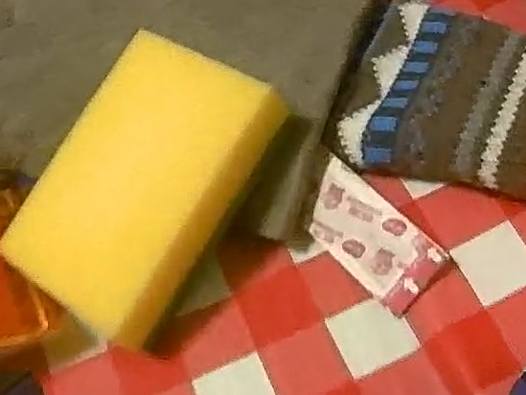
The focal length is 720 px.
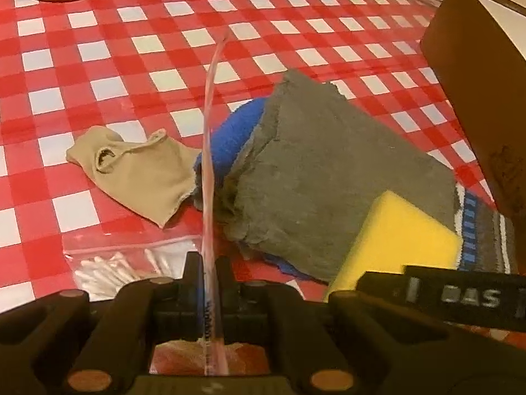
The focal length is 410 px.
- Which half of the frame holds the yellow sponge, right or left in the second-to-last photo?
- Left
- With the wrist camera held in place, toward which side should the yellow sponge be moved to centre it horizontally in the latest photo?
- Left
